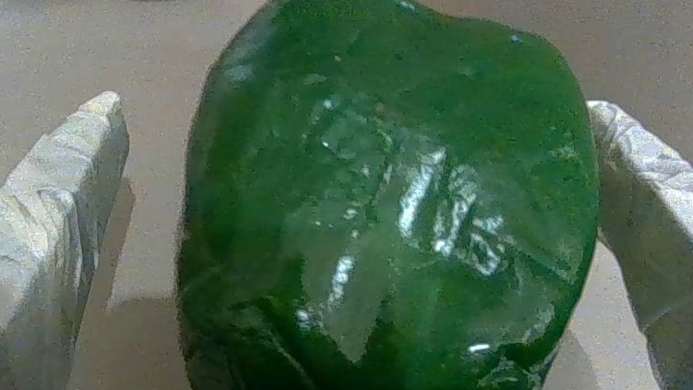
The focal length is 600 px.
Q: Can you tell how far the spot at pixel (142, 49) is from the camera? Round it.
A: Around 23 cm.
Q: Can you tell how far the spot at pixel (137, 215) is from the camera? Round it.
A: Around 18 cm.
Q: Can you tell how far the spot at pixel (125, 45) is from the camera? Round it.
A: Around 23 cm.
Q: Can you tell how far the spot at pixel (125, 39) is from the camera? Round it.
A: Around 24 cm.
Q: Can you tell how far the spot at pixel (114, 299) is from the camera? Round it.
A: Around 16 cm.
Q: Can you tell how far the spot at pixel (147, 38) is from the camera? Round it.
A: Around 24 cm.
